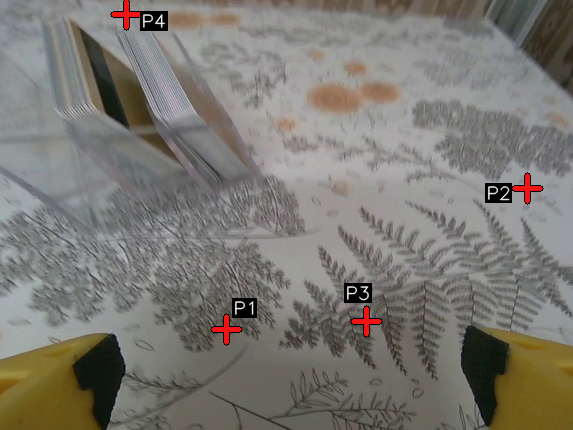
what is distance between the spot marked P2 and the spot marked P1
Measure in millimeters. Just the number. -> 205
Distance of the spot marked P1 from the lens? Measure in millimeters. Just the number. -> 149
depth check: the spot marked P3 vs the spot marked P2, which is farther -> spot marked P2
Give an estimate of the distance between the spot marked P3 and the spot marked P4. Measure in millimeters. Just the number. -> 356
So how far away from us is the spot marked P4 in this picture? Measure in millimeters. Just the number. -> 334
